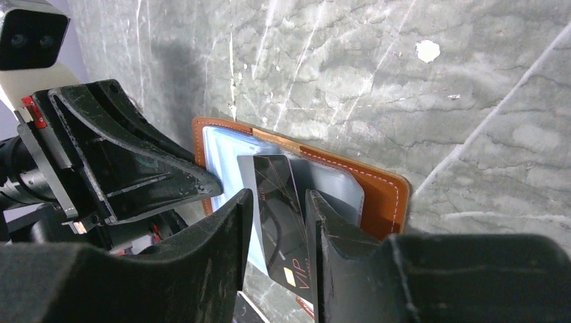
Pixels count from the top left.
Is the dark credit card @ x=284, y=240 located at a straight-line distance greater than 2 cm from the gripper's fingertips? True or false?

true

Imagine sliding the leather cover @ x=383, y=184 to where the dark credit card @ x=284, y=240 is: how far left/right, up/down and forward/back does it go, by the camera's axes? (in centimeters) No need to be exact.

4 to the left; 4 down; 5 forward

